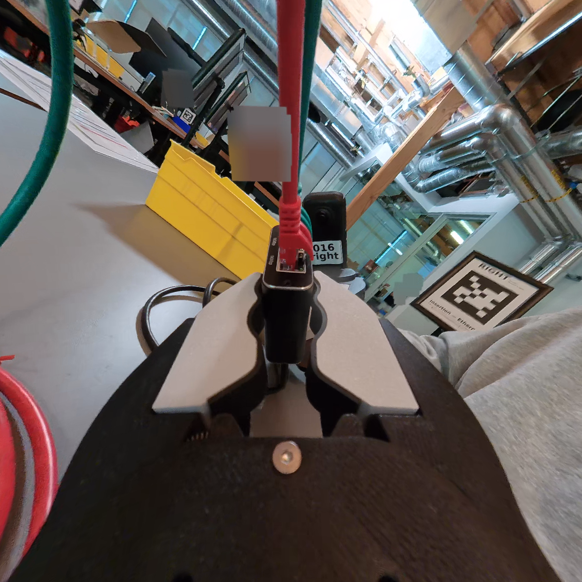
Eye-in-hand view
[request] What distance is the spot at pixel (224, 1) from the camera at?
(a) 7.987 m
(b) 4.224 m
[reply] (b)
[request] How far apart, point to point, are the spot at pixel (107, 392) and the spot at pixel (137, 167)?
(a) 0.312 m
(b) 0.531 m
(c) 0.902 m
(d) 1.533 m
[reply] (b)
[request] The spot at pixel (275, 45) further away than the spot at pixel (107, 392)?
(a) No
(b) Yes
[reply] (b)
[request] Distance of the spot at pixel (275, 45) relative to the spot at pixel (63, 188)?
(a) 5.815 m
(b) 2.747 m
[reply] (a)
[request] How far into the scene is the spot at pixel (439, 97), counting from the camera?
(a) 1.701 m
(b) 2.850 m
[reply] (b)
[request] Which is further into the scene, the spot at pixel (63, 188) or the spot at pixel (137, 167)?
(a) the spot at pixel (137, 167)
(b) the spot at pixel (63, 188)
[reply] (a)
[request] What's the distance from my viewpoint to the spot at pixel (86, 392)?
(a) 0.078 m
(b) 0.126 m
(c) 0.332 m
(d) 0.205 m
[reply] (b)
